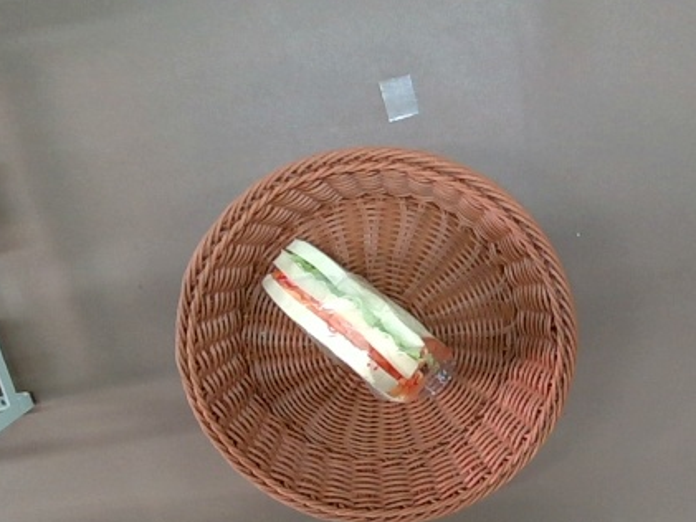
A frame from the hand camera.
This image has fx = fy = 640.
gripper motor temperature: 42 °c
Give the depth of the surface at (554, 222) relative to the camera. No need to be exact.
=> 50 cm
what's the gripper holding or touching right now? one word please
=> nothing
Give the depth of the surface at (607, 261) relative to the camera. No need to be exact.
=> 50 cm
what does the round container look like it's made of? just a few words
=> woven brown wicker
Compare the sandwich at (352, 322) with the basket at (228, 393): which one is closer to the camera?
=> the sandwich
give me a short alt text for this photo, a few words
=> wrapped sandwich in a round basket
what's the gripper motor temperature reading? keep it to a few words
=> 42 °c
